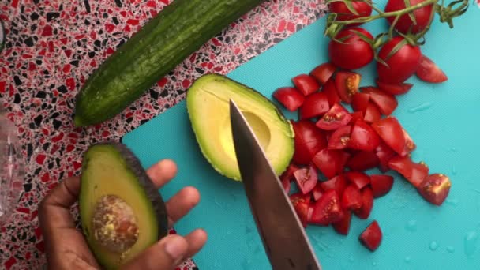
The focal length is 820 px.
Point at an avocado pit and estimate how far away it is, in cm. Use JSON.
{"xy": [114, 224], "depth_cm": 56.1}
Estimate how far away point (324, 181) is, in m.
0.67
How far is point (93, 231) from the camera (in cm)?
58.1
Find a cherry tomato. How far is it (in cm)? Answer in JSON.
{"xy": [398, 61], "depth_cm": 64.5}
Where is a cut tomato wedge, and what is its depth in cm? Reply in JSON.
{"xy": [307, 141], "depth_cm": 66.3}
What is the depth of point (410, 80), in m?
0.68
